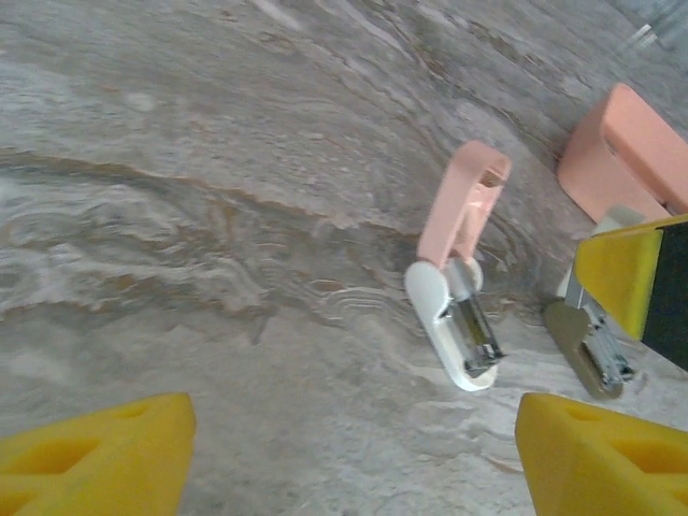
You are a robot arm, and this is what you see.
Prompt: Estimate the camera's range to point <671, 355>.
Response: Roughly 12.1 cm.

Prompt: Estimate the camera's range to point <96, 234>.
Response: Roughly 15.2 cm.

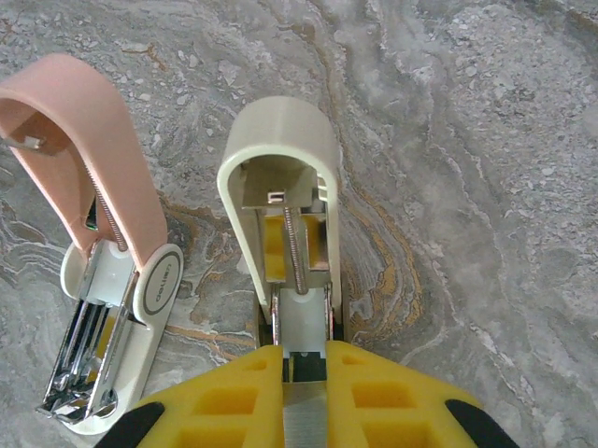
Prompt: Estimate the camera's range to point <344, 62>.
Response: Roughly 14.0 cm.

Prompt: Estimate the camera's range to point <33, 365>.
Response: Roughly 12.9 cm.

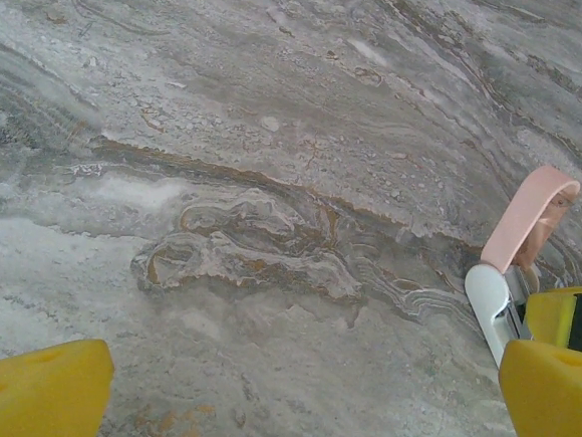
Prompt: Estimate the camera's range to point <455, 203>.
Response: Roughly 24.5 cm.

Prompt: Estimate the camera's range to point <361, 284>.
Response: Roughly 19.5 cm.

